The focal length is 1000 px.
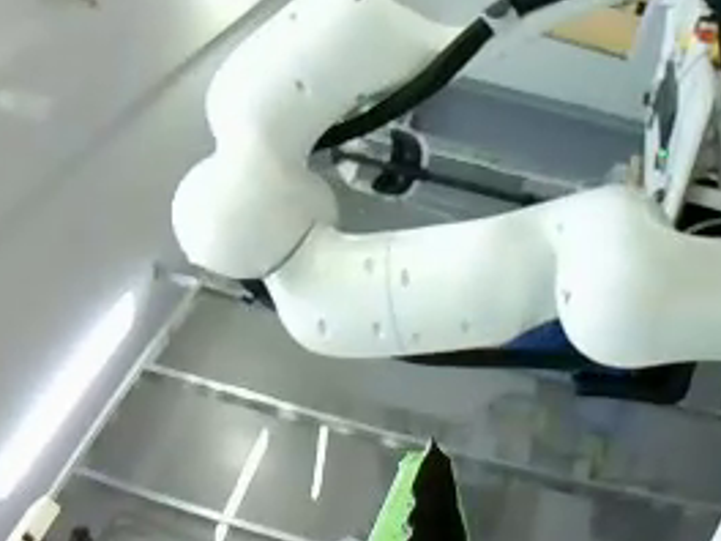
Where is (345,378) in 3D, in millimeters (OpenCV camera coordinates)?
(-65, 416, 3837)

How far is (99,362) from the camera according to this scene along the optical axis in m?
3.632

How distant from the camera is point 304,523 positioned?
3.145 m

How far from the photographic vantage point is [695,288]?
2.371 ft

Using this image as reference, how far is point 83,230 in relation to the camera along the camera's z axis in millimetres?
3264

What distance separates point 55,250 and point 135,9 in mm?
819

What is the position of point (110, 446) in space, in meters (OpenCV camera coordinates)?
(-0.864, 0.607, 3.331)

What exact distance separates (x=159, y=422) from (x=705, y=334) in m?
2.904

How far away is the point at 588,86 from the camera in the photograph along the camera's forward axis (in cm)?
565.3

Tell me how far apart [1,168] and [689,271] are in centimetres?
234.7

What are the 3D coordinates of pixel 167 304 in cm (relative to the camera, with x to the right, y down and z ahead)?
(-78.9, 14.6, 402.8)

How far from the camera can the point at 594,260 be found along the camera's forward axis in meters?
0.731

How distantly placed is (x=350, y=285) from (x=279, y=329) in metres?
3.218

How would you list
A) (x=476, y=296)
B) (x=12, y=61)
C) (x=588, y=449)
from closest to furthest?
1. (x=476, y=296)
2. (x=12, y=61)
3. (x=588, y=449)

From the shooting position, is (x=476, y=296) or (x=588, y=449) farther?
(x=588, y=449)

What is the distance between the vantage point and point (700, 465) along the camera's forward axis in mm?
3521

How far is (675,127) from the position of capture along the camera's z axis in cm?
233.1

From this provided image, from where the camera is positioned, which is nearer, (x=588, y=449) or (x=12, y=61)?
(x=12, y=61)

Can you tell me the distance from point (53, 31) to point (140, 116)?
2.384ft

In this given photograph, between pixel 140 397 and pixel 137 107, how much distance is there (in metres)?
1.013

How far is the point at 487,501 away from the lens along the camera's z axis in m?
3.413

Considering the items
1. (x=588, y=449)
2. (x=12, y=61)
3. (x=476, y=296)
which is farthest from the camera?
(x=588, y=449)
